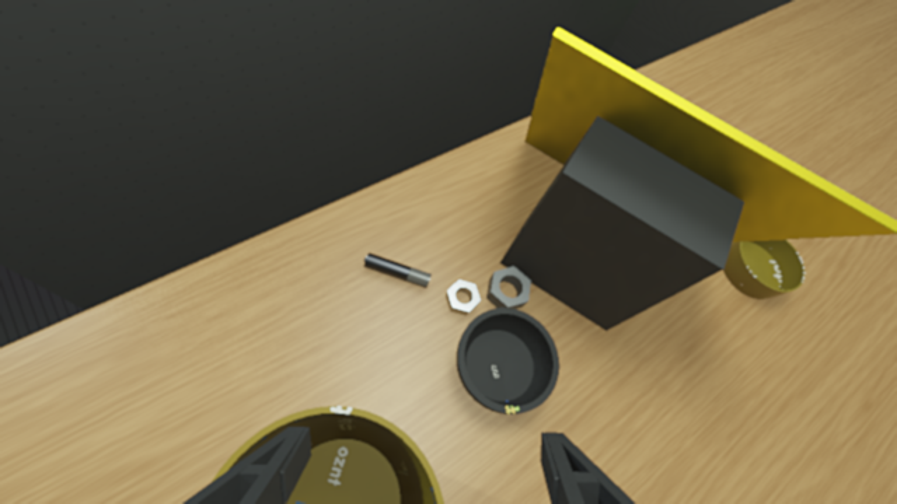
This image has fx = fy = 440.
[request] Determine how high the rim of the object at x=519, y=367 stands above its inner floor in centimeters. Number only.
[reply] 2
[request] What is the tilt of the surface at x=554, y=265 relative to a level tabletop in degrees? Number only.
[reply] 90
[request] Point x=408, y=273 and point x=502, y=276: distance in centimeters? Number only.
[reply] 6
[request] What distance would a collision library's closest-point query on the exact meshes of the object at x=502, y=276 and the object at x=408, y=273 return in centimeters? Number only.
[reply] 4
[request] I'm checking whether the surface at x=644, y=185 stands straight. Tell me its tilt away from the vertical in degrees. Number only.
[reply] 90
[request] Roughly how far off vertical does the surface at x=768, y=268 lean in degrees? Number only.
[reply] 89
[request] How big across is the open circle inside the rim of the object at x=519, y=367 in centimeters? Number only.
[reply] 5
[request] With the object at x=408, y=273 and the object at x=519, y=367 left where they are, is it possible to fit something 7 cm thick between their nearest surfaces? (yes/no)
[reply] No
